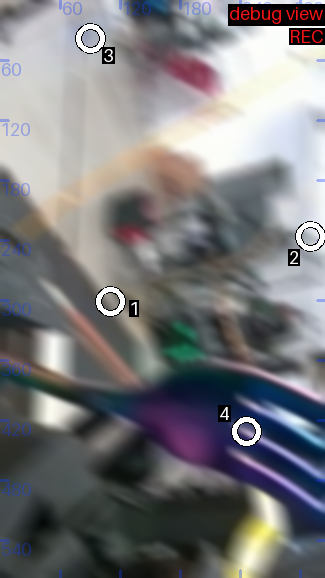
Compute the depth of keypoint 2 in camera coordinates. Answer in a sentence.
From the viewpoint of this photo, keypoint 2 is 5.69 m away.
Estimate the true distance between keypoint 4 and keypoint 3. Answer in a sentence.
distance from keypoint 4 to keypoint 3 is roughly 5.54 m
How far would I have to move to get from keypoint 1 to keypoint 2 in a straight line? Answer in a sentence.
Taking depth into account, keypoint 1 and keypoint 2 are 2.92 m apart.
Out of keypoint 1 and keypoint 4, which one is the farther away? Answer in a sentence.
Between keypoint 4 and keypoint 1, the one that lies farther from the camera is keypoint 1.
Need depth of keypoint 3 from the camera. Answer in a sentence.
The scene depth at keypoint 3 is 4.93 m.
